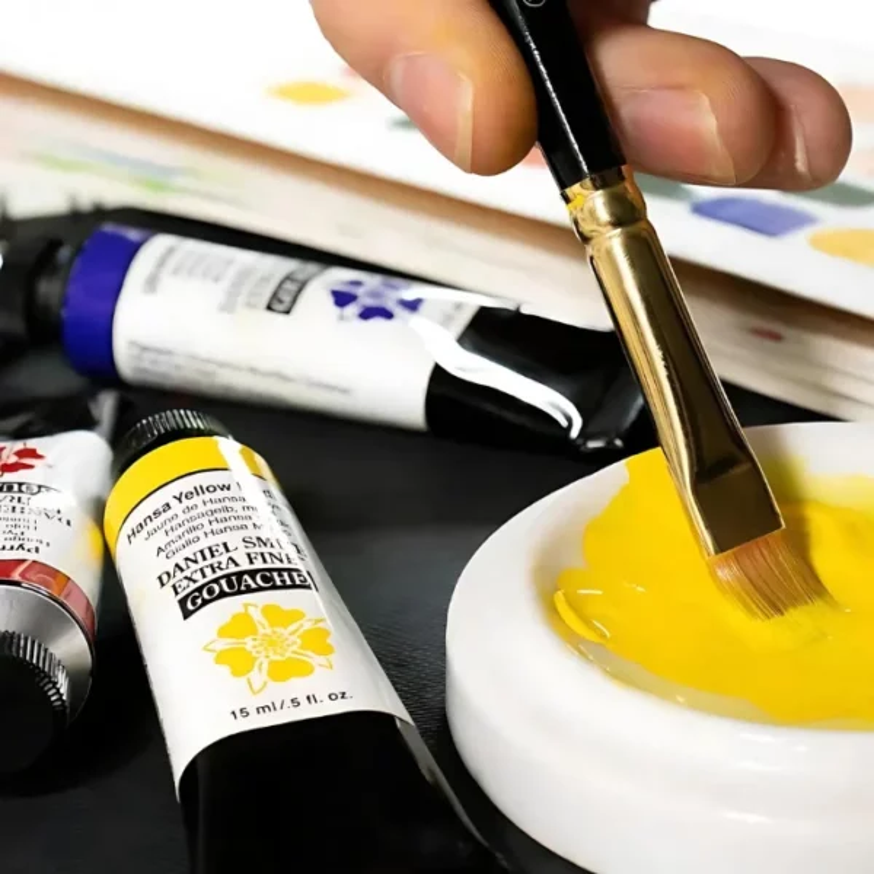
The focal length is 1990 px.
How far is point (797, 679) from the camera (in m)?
0.21
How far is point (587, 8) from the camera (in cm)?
25.5
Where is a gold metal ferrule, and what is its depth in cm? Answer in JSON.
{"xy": [672, 366], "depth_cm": 22.3}
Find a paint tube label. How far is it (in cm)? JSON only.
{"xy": [281, 331], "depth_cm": 28.7}
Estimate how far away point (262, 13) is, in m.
0.36
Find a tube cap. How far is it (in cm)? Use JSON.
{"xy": [163, 434], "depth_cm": 25.0}
